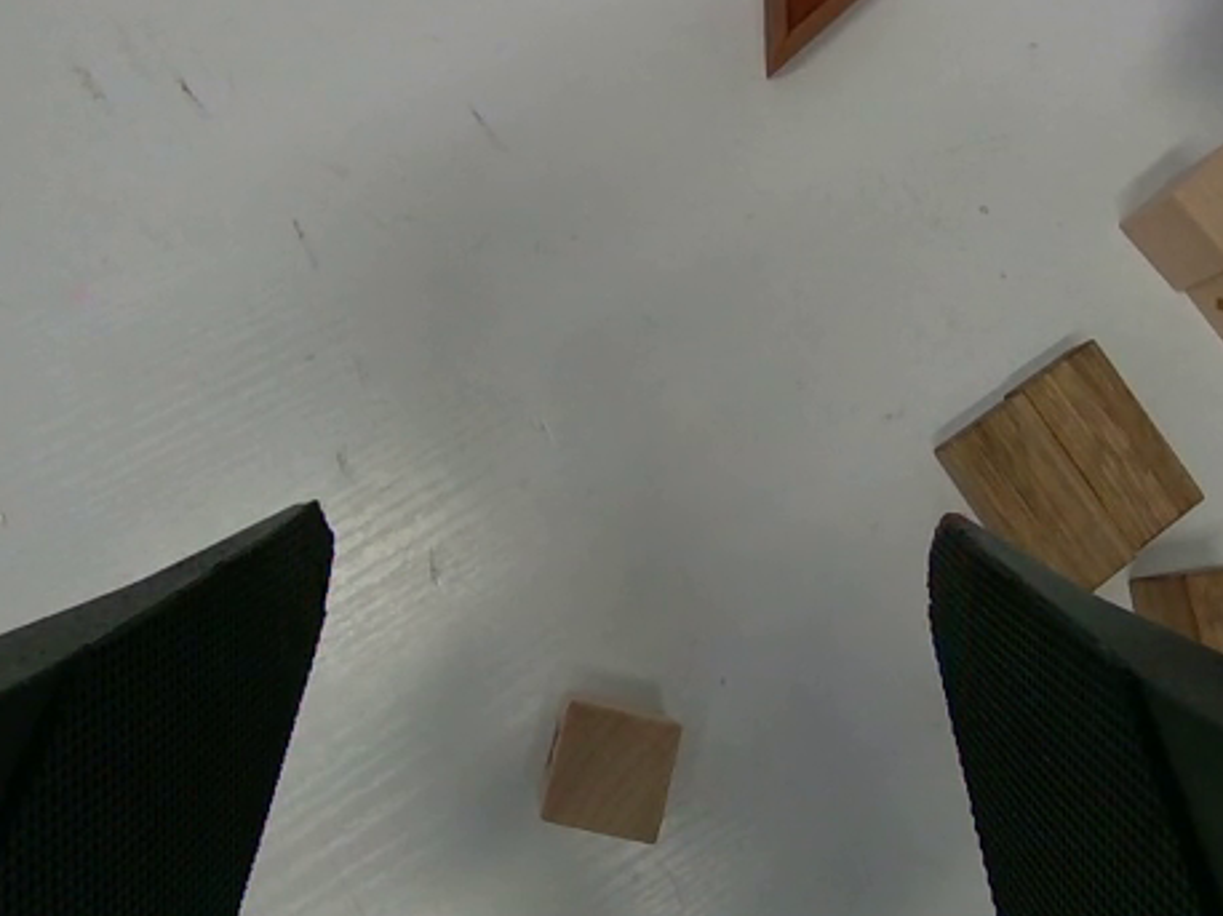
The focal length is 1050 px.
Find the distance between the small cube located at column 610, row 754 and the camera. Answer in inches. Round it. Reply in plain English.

From the viewpoint of this photo, the small cube located at column 610, row 754 is 10 inches away.

